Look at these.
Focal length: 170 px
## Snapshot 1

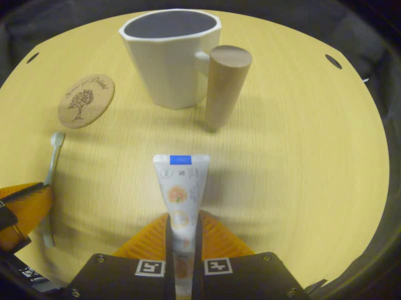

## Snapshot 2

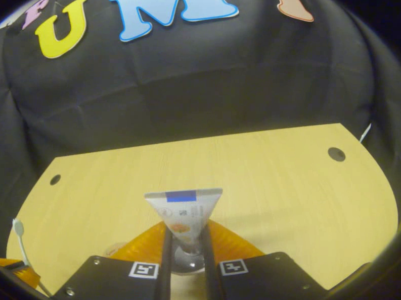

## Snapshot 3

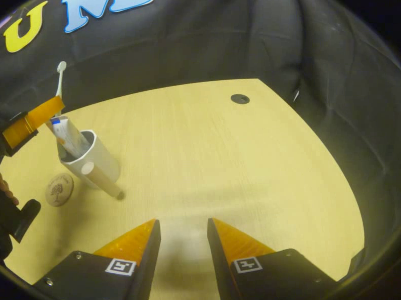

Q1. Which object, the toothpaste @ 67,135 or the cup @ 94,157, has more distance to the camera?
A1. cup

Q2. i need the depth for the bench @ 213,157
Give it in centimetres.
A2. 30.7

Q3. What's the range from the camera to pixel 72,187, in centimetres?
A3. 26.6

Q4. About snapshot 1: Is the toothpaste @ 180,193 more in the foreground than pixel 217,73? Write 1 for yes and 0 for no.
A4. 0

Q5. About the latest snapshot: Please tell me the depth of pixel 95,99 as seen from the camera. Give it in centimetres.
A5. 53.9

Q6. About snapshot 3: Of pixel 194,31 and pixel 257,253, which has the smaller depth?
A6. pixel 257,253

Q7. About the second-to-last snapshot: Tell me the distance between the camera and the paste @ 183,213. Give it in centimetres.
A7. 10.6

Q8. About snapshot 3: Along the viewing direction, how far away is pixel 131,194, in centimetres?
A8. 26.2

